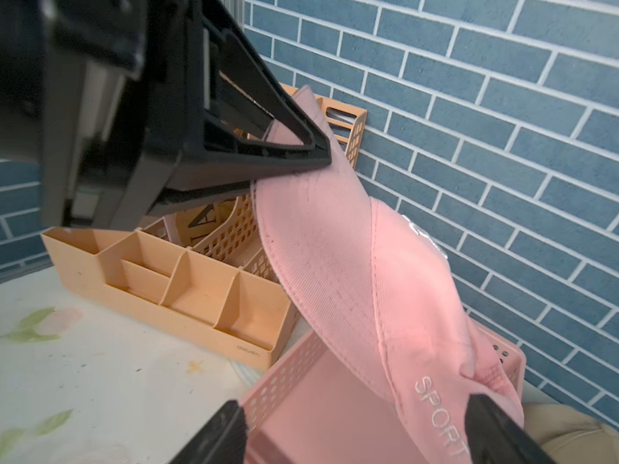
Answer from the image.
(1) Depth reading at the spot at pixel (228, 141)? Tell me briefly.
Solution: 97 mm or so.
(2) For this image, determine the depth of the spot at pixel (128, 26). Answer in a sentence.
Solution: That's 66 mm.
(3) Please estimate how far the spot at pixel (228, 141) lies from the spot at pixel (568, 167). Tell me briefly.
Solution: Close to 455 mm.
